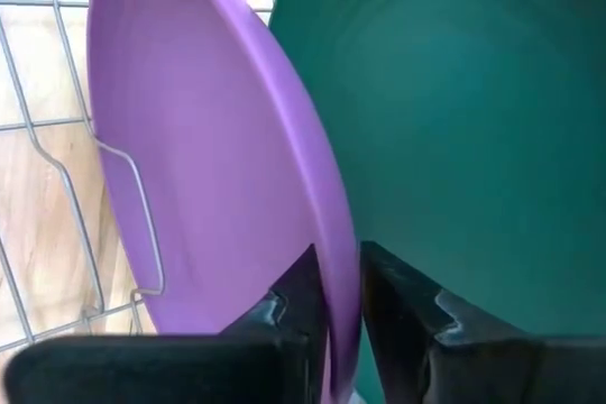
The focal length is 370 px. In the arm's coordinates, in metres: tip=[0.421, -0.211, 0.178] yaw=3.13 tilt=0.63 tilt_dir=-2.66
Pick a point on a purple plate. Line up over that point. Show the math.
Purple plate: at (203, 108)
Where the gripper would land: (266, 240)
Offset right in the picture ≈ -0.022 m
Offset up in the picture ≈ 0.053 m
Picture right, in the arm's axes = (cos(yaw), sin(yaw)) = (cos(3.13), sin(3.13)) = (-1.000, 0.012)
Picture up, in the arm's axes = (-sin(yaw), cos(yaw)) = (-0.012, -1.000)
Move = offset right × picture right + offset up × picture up = -0.022 × (-1.000, 0.012) + 0.053 × (-0.012, -1.000) = (0.021, -0.053) m
Target = tip + move = (0.421, -0.211) + (0.021, -0.053) = (0.442, -0.264) m
Length of the move = √(0.021² + (-0.053)²) = 0.057 m
Already lined up (within 0.02 m)? 0.057 ≥ 0.02, so no
